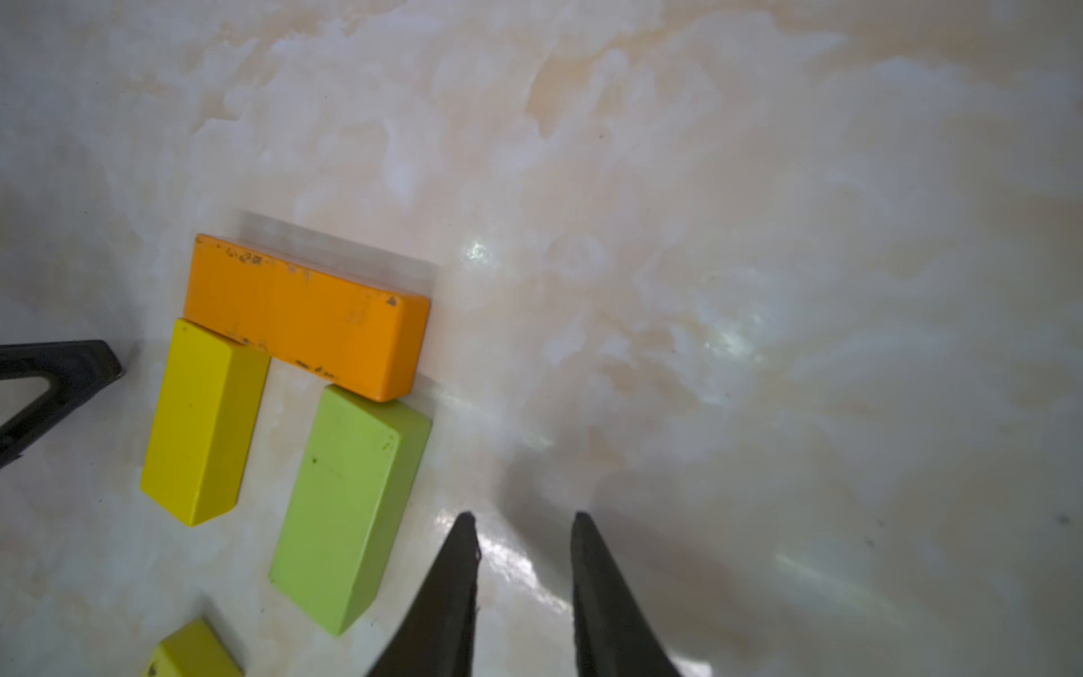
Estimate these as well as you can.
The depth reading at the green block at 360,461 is 0.105 meters.
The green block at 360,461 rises 0.016 meters from the work surface.
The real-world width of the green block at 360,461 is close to 0.032 meters.
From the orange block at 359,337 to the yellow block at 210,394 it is 0.062 meters.
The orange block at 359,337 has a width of 0.028 meters.
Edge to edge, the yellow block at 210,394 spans 0.033 meters.
